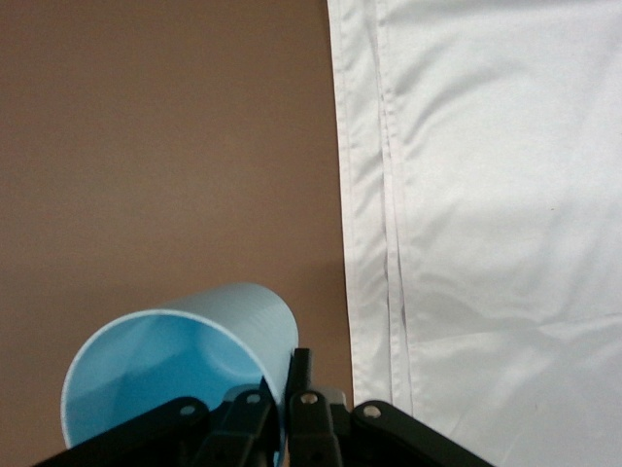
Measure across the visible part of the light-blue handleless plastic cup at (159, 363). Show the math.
Actual size ≈ 8.3 cm
Opposite edges: (65, 378), (296, 343)
Apparent size = √((296 − 65)² + (378 − 343)²) = 234 px
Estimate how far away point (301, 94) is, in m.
0.379
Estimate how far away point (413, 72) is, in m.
0.376
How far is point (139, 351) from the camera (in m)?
0.155
